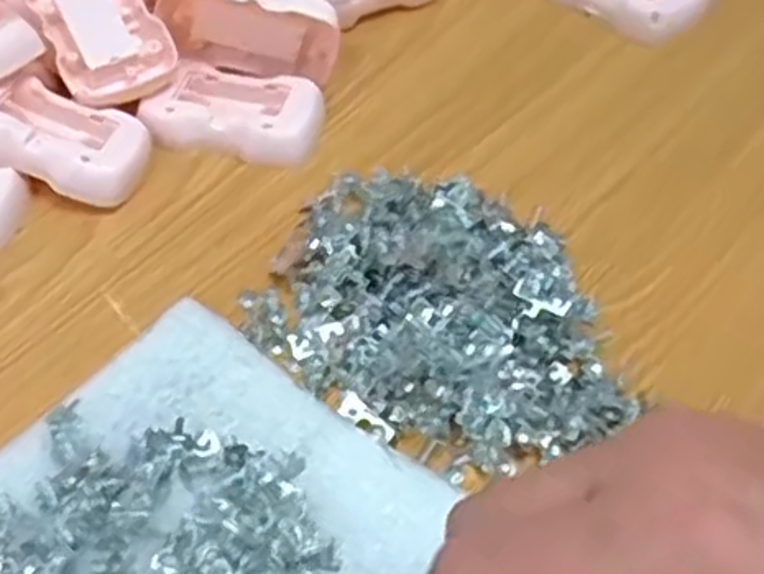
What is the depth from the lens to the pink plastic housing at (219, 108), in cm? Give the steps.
Opposite edges: (140, 102), (322, 126)
Actual span across the view ≈ 8.8 cm
Span in the image = sqrt((322 - 140)^2 + (126 - 102)^2) = 184 px
Focal length ≈ 950 px
Depth = focal length * actual span / span in the image = 950 * 8.8 / 184 = 45.4 cm
